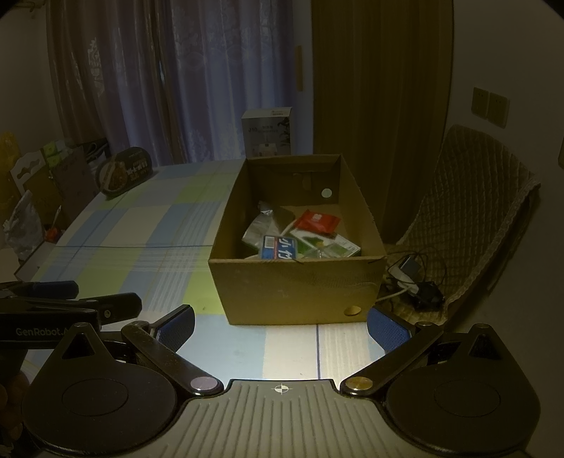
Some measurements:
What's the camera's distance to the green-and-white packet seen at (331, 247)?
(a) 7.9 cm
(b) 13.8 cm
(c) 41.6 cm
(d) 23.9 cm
c
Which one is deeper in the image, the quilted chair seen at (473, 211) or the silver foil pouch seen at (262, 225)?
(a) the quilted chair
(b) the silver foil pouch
a
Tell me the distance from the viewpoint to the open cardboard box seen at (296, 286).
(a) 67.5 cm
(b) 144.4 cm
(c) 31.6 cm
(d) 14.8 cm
c
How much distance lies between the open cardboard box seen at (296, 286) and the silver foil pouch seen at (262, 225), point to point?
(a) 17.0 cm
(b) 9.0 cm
a
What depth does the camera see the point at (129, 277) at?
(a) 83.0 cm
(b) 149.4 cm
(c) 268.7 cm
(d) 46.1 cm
d
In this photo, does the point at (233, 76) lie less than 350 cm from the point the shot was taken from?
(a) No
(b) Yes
b
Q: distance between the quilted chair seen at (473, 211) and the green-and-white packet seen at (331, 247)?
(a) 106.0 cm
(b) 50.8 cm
b
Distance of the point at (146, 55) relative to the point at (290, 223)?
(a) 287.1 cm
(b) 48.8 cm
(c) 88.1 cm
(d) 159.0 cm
d
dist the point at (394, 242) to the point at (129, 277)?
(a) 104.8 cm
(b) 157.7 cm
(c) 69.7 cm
a
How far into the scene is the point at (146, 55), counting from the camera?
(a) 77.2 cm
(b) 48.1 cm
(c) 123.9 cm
c
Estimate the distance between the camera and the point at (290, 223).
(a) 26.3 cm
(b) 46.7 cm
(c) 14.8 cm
b
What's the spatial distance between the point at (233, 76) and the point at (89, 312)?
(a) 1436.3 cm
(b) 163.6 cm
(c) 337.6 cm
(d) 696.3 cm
b
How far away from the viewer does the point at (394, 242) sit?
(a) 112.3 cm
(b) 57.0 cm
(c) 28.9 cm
a
